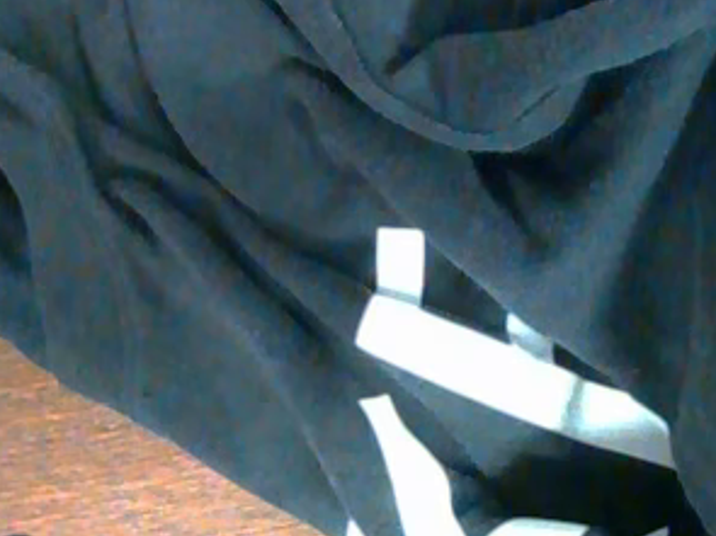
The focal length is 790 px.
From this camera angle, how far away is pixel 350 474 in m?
0.18

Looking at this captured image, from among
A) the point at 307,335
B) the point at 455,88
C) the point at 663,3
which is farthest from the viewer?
the point at 307,335

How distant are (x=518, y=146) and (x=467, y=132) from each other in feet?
0.04

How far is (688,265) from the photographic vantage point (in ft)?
0.47

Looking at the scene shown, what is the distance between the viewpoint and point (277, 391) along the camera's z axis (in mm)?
185

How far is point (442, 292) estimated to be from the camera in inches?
7.33

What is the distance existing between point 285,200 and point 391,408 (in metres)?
0.06

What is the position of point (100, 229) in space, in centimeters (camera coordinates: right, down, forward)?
(-6.0, -0.9, 19.4)

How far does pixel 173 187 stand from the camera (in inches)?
7.64

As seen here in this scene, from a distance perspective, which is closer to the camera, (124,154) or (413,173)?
(413,173)

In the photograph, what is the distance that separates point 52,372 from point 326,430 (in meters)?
0.07

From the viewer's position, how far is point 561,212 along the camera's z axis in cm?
15.3

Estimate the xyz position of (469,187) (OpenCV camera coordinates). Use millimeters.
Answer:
(24, -17, 165)

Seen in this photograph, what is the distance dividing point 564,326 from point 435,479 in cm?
4.6

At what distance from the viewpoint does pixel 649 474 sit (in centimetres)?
16.9

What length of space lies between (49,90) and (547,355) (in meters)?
0.13

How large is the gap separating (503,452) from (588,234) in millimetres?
56

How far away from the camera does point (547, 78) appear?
0.15 m

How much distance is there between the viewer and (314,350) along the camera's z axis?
0.18 m

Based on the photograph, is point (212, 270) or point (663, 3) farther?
point (212, 270)

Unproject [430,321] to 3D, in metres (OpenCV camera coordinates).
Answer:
(0.017, 0.012, 0.177)

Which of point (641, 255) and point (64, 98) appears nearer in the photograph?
point (641, 255)

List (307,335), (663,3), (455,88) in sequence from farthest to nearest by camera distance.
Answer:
1. (307,335)
2. (455,88)
3. (663,3)
